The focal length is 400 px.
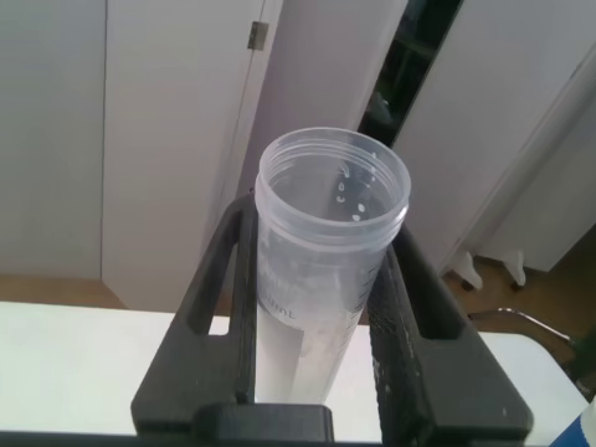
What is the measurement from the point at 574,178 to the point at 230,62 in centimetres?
159.8

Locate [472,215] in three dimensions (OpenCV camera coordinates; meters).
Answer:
(0.628, -0.029, 1.492)

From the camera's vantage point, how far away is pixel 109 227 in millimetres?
1112

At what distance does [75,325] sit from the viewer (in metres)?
0.329

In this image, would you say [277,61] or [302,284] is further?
[277,61]

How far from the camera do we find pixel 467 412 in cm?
6.4

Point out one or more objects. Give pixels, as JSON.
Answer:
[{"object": "slim clear white-pigment test tube", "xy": [324, 248]}]

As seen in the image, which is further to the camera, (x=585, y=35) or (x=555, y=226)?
(x=555, y=226)

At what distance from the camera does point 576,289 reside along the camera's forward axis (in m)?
2.050

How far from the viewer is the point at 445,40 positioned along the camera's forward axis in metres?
1.160

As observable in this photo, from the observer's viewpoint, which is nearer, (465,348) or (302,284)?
(465,348)

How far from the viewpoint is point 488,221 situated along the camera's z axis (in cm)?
164.8

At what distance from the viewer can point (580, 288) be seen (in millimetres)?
2075

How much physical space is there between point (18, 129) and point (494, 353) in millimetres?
1064

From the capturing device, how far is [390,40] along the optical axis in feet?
2.704

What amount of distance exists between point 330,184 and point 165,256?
95.1cm

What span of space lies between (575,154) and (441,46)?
2.797 ft

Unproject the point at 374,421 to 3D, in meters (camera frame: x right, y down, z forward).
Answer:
(0.066, 0.172, 0.350)
